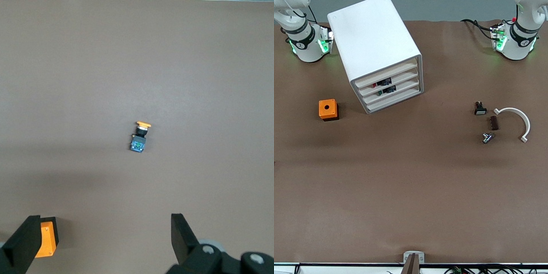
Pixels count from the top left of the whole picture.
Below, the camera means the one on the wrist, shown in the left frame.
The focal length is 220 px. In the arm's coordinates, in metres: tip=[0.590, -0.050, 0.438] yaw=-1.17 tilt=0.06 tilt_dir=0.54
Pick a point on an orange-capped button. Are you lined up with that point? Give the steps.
Orange-capped button: at (138, 138)
Where the gripper would land: (116, 151)
Gap right in the image: about 0.058 m
Gap up in the image: about 0.035 m
Image right, in the arm's axes = (cos(yaw), sin(yaw)) = (cos(-1.17), sin(-1.17)) = (0.390, -0.921)
Image up, in the arm's axes = (-sin(yaw), cos(yaw)) = (0.921, 0.390)
Move = gap right * image right + gap up * image up = 0.058 * (0.390, -0.921) + 0.035 * (0.921, 0.390) = (0.055, -0.040) m
Goal = tip + move = (0.590, -0.050) + (0.055, -0.040) = (0.645, -0.090) m
Distance to move = sqrt(0.055^2 + (-0.040)^2) = 0.068 m
Lined up (within 0.02 m)? 0.068 >= 0.02, so no
